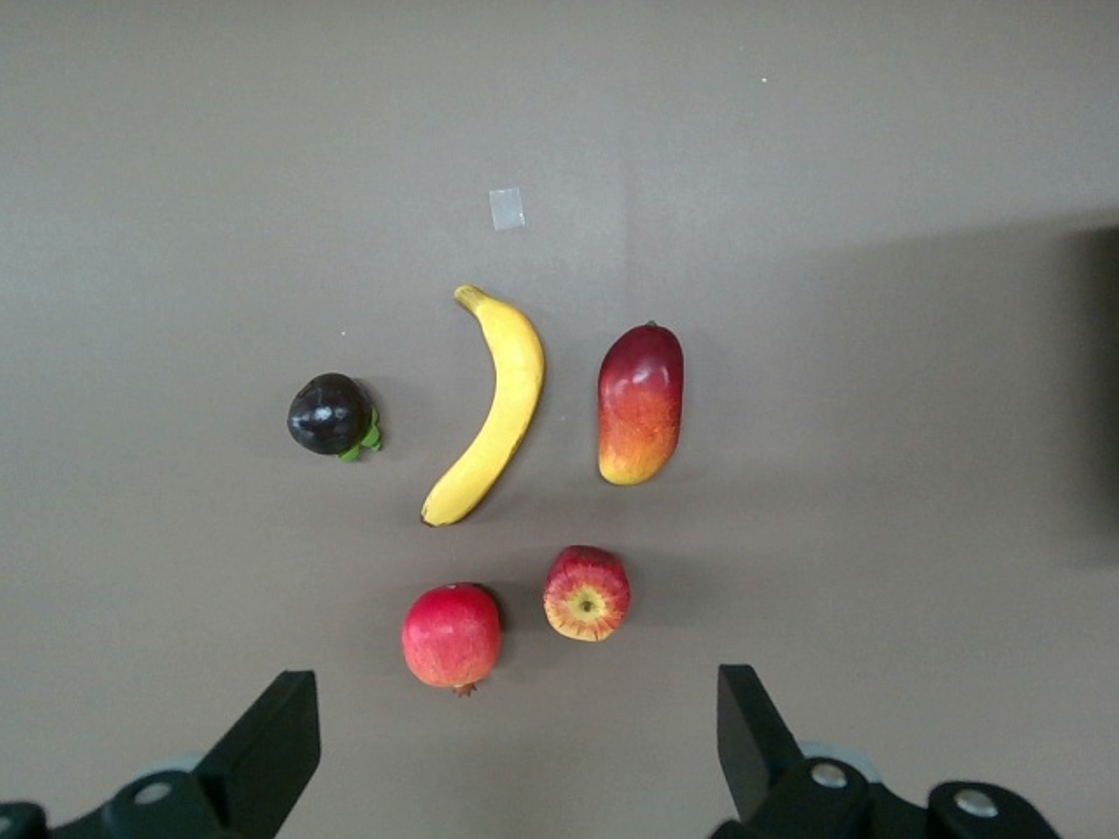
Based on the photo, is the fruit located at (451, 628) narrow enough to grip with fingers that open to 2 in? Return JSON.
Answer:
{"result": false}
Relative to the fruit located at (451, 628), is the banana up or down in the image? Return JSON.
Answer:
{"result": "up"}
